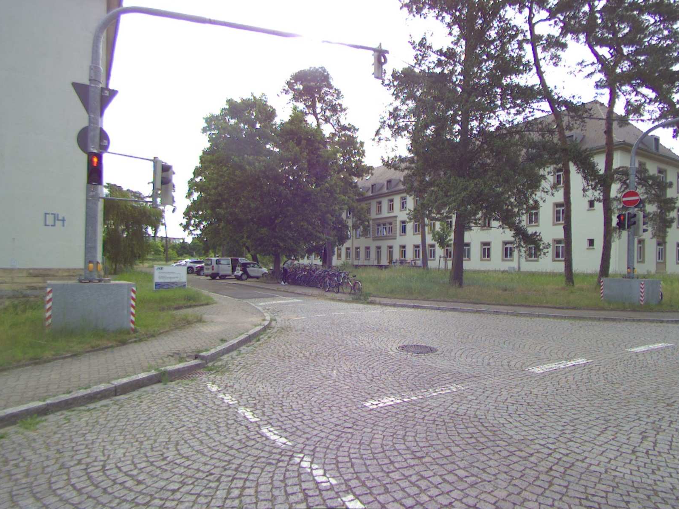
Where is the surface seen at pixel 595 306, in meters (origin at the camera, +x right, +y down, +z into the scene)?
(8.91, 1.73, 14.67)

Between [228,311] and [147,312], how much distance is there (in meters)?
2.88

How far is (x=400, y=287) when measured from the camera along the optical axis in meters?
18.8

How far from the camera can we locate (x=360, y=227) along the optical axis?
6192cm

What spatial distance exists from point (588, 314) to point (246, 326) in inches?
410

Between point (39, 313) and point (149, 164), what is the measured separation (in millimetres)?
3720

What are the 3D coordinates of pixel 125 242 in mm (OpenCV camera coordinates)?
(-17654, -940, 34287)

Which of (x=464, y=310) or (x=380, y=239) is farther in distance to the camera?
(x=380, y=239)

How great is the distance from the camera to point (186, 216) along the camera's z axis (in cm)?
5540

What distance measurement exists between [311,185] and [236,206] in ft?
16.7

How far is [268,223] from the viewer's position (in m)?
29.3

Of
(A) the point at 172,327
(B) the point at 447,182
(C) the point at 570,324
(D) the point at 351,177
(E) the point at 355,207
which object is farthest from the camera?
(D) the point at 351,177

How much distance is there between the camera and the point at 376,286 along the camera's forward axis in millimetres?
19992

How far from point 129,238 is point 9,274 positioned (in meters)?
20.5

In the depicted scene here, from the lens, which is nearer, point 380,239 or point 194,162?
point 194,162

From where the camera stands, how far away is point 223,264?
121ft

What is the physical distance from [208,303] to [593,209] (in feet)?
124

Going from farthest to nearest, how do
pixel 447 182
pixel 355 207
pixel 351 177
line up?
1. pixel 351 177
2. pixel 355 207
3. pixel 447 182

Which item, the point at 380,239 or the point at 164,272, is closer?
the point at 164,272

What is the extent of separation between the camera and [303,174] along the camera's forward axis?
2987 cm

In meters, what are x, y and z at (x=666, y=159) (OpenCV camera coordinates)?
(33.03, -9.23, 42.68)

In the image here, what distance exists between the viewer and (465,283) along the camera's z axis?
859 inches

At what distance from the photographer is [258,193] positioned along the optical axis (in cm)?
3083
